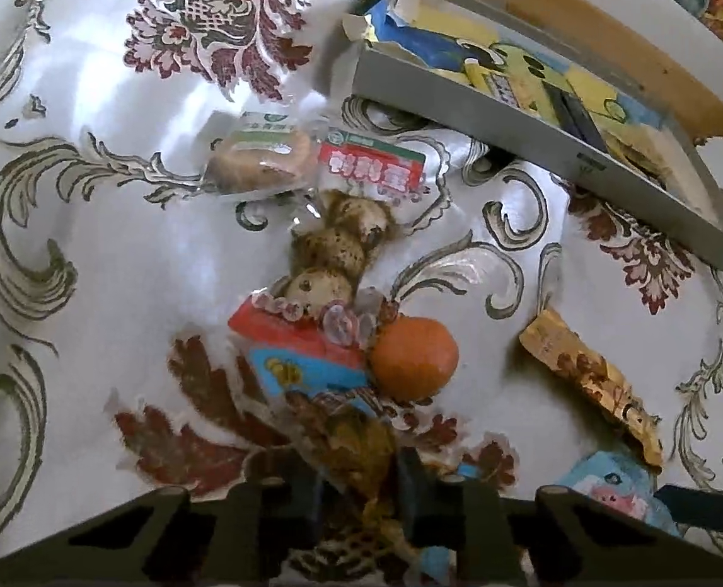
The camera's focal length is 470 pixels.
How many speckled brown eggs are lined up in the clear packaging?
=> Three
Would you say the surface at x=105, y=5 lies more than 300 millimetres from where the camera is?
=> No
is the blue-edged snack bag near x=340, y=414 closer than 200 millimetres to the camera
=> Yes
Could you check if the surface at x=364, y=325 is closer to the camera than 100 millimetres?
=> No
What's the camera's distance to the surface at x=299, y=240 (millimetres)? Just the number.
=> 233
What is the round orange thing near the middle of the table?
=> An orange or mandarin
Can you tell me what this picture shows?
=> A dark gripper reaches over a table with a floral-patterned cloth, where packaged snacks, speckled eggs and an orange fruit lie near an open grey box.
